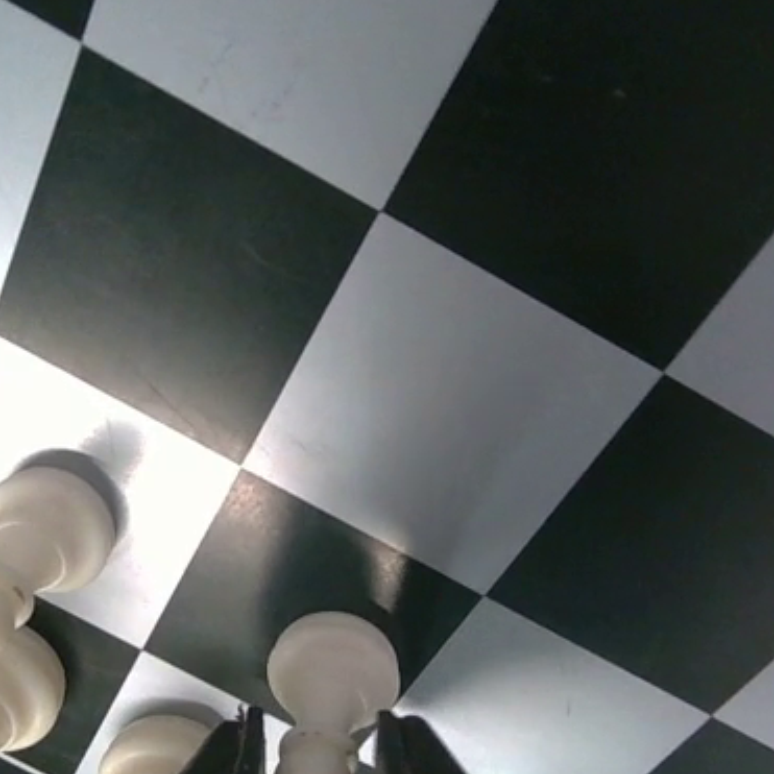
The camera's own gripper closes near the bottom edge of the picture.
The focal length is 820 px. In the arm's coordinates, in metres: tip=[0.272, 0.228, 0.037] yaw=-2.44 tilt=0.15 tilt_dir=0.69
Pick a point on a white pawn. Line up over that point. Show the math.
White pawn: pixel (334, 674)
Going straight down, the gripper lands at: (319, 758)
Error right in the image ≈ 0.001 m
Error up in the image ≈ 0.011 m
Image right, in the arm's axes = (cos(yaw), sin(yaw)) = (cos(-2.44), sin(-2.44)) = (-0.764, -0.645)
Image up, in the arm's axes = (-sin(yaw), cos(yaw)) = (0.645, -0.764)
Move = error right × image right + error up × image up = 0.001 × (-0.764, -0.645) + 0.011 × (0.645, -0.764) = (0.006, -0.009) m
Target = tip + move = (0.272, 0.228) + (0.006, -0.009) = (0.278, 0.219) m
Length of the move = √(0.006² + (-0.009)²) = 0.011 m
Lined up to begin with (within 0.02 m)? 0.011 < 0.02, so yes
